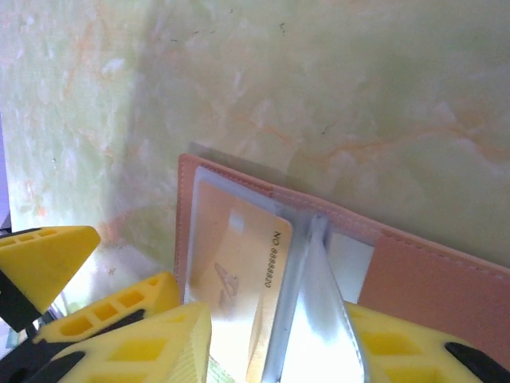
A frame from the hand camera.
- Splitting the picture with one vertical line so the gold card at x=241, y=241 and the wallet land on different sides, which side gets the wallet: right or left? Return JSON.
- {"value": "right"}
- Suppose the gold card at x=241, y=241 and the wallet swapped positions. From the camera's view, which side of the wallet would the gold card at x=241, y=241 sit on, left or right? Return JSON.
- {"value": "right"}
